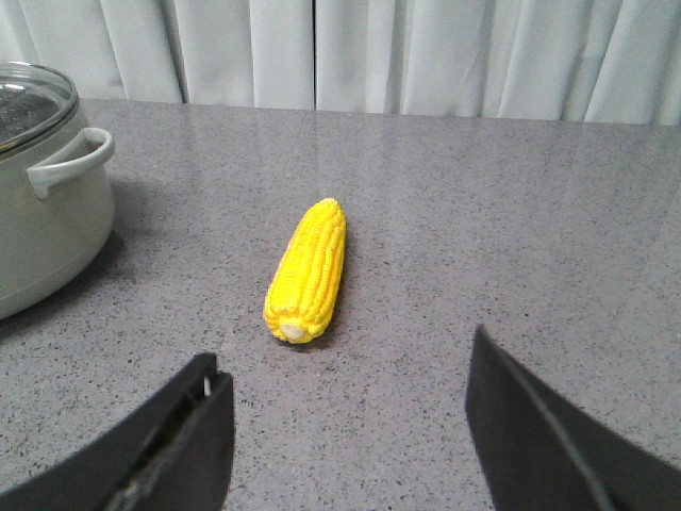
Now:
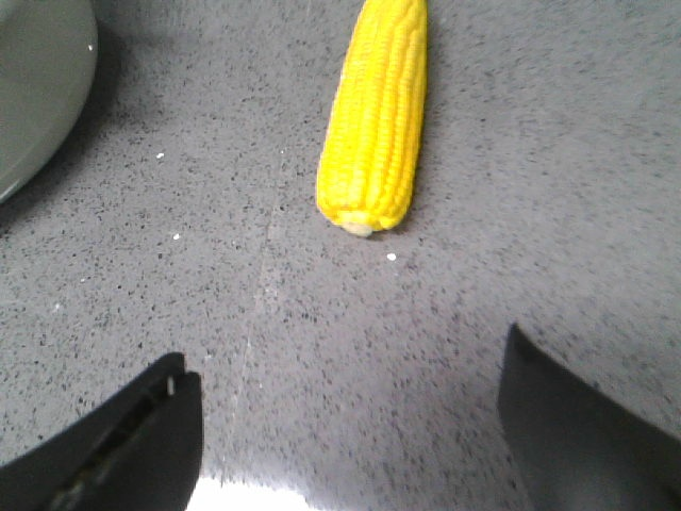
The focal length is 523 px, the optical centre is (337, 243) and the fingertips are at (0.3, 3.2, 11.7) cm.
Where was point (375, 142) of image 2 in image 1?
[309, 274]
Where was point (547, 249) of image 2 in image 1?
[427, 360]
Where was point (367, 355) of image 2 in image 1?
[293, 427]
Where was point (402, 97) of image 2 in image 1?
[328, 256]
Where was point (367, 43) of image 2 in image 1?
[307, 228]
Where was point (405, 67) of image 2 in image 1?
[331, 242]
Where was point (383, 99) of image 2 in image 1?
[315, 254]
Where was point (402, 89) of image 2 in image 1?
[328, 252]
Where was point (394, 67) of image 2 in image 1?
[323, 240]
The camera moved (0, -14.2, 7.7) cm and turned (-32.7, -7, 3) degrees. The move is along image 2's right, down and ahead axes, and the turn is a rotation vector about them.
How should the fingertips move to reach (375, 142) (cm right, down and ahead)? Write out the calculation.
In image 1: (309, 274)
Lens distortion: small
Without the rotation = (309, 274) rotated by (32.7, 7, -3) degrees = (369, -51)
Shift in y = -51 - 142 = -193 px
Pixels from centre = -51 - 243 = -294 px
Depth = (focal length × move down - pixels from centre × move ahead) / shift = (523 × (-14.2) - (-294) × 7.7) / (-193) = (-7426.6 - (-2263.8)) / (-193) = -5162.8 / (-193) = 26.8 cm
Right of the camera = (x - centre x) × depth / focal length = (375 - 337) × 26.8 / 523 = 1.9 cm
Down from the camera = (y - centre y) × depth / focal length = (142 - 243) × 26.8 / 523 = -5.2 cm
From the fingertips = (right, down, depth) - fingertips = (1.9, -5.2, 26.8) - (0.3, 3.2, 11.7) = (1.6, -8.4, 15.1) cm
If I closed now, would that point be between the fingertips? no
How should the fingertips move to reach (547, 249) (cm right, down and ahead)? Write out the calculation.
In image 1: (427, 360)
Lens distortion: small
Without the rotation = (427, 360) rotated by (32.7, 7, -3) degrees = (500, 43)
Shift in y = 43 - 249 = -206 px
Pixels from centre = 43 - 243 = -200 px
Depth = (focal length × move down - pixels from centre × move ahead) / shift = (523 × (-14.2) - (-200) × 7.7) / (-206) = (-7426.6 - (-1540)) / (-206) = -5886.6 / (-206) = 28.6 cm
Right of the camera = (x - centre x) × depth / focal length = (547 - 337) × 28.6 / 523 = 11.5 cm
Down from the camera = (y - centre y) × depth / focal length = (249 - 243) × 28.6 / 523 = 0.3 cm
From the fingertips = (right, down, depth) - fingertips = (11.5, 0.3, 28.6) - (0.3, 3.2, 11.7) = (11.2, -2.9, 16.9) cm
If I closed now, would that point be between the fingertips? no
